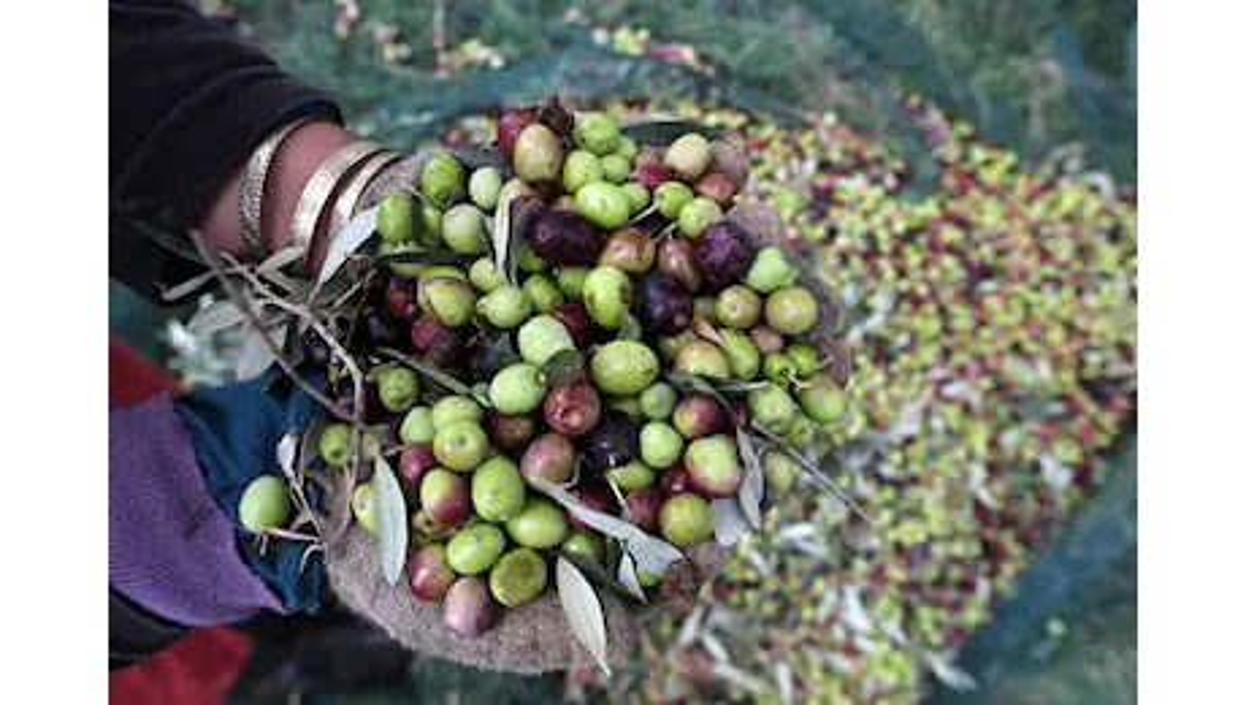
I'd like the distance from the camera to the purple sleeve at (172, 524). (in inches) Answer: 23.3 inches
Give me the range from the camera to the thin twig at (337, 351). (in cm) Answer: 54.8 centimetres
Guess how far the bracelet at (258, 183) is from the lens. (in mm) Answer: 641 millimetres
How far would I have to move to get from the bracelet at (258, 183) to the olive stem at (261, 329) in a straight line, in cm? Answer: 10.5 centimetres
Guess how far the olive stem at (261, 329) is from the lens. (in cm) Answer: 55.4 centimetres
